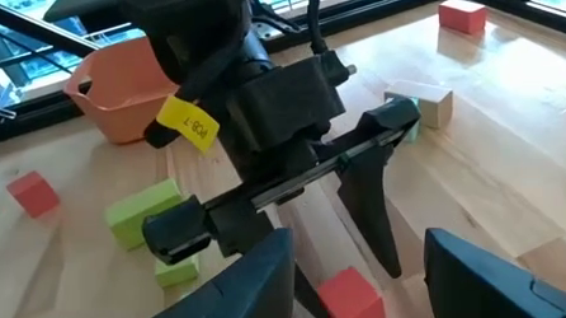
**Using column numbers that increase to the right, is the column of the red bar-shaped block seen at (x=462, y=14) the smaller number compared with the light green bar block seen at (x=146, y=204)?**
No.

**To place a cup beside the red bar-shaped block seen at (x=462, y=14) on the side away from the light green bar block seen at (x=146, y=204), should it go right or left of the red bar-shaped block seen at (x=462, y=14) in the image?**
Right.

**Reading the image from its top edge downward, does the light green bar block seen at (x=146, y=204) come after the red bar-shaped block seen at (x=462, y=14)?**
Yes.

**Of the red bar-shaped block seen at (x=462, y=14) and the light green bar block seen at (x=146, y=204), is the light green bar block seen at (x=146, y=204) the one that isn't nearer the camera?**
No.

